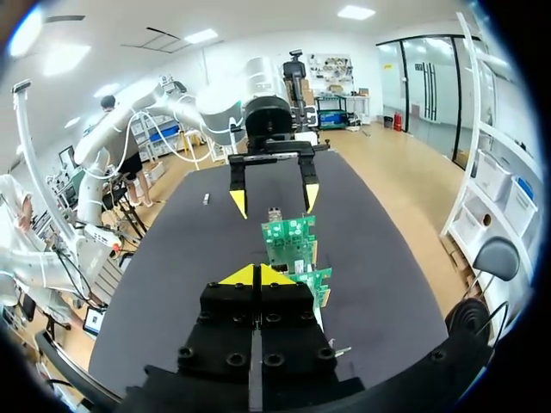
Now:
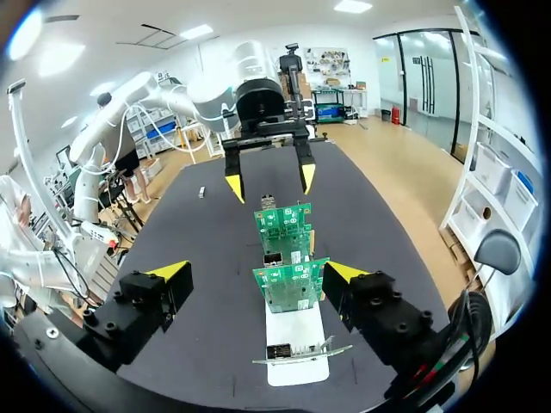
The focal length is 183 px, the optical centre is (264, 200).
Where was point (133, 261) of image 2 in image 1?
[137, 265]
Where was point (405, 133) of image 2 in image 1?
[407, 140]
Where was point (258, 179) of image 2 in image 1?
[262, 191]
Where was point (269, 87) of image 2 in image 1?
[278, 105]
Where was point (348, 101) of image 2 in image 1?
[350, 107]
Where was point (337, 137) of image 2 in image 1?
[340, 143]
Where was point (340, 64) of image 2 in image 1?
[343, 70]
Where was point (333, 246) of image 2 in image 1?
[335, 254]
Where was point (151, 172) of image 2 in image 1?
[154, 175]
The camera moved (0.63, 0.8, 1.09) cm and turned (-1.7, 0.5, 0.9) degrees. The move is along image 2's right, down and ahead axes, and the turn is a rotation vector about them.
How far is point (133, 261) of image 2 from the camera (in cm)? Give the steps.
In image 1: (137, 265)
Lens distortion: too large to triangulate
Depth by eye ≈ 36.4 cm
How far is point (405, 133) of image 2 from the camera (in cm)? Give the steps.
In image 1: (407, 140)
Lens distortion: too large to triangulate
Depth by eye ≈ 260.3 cm
